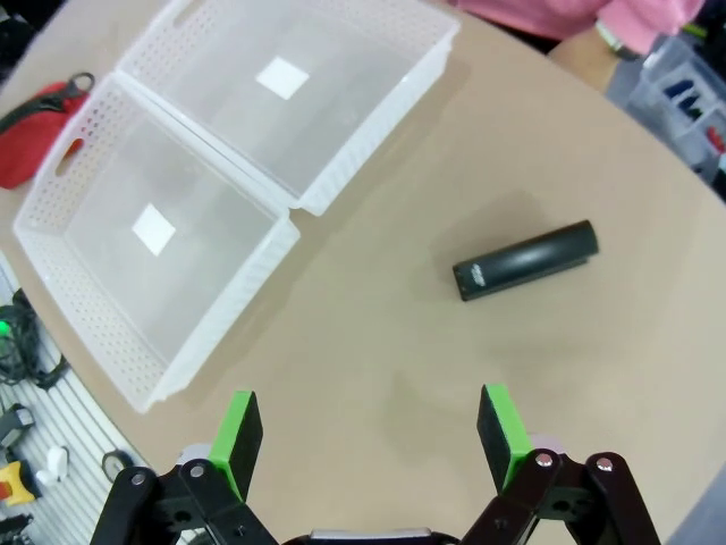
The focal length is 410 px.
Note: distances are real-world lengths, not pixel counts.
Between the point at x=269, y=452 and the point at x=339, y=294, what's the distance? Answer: 16.3 cm
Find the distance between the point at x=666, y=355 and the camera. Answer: 30.9 cm
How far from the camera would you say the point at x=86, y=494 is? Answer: 53.0 cm
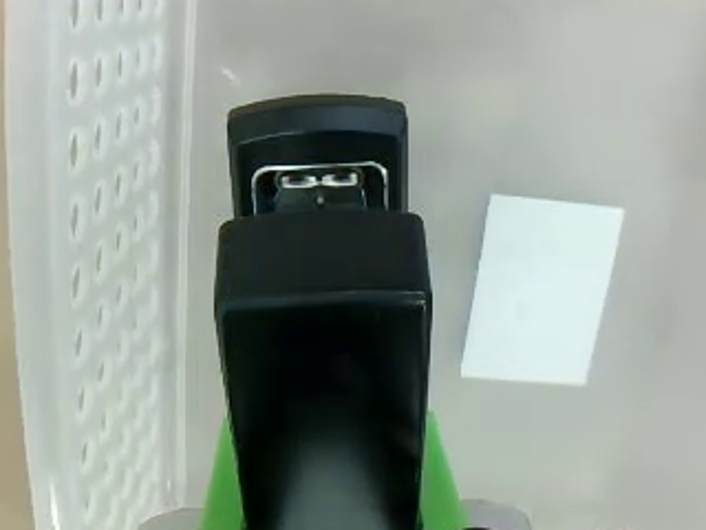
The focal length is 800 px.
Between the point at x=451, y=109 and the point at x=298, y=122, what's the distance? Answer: 6.8 cm
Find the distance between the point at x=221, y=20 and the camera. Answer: 17.9 cm
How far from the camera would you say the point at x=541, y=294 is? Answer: 20.4 cm
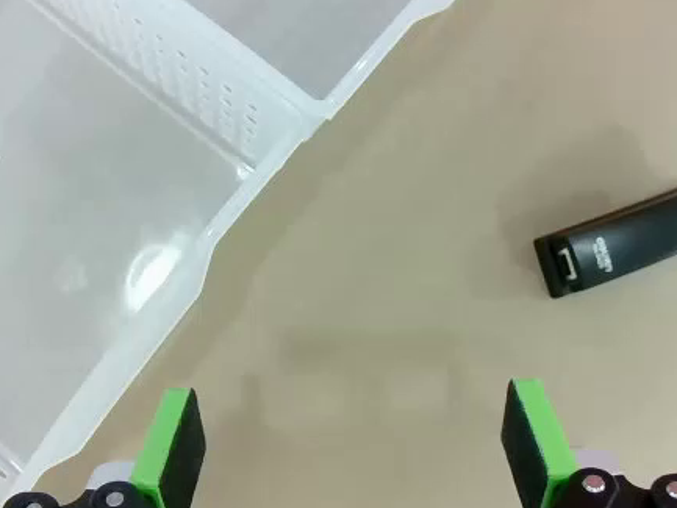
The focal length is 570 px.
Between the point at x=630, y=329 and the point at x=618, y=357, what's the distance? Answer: 1.8 cm
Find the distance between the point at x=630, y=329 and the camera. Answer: 28.5 cm
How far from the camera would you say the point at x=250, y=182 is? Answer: 19.2 cm
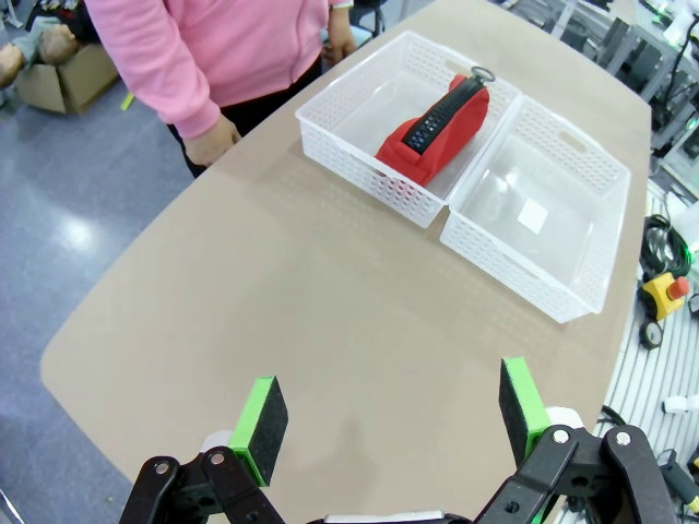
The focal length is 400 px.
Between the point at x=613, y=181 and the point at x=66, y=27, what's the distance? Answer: 221.3 cm
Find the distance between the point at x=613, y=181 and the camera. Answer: 52.9 cm
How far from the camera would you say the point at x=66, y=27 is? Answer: 129.4 cm
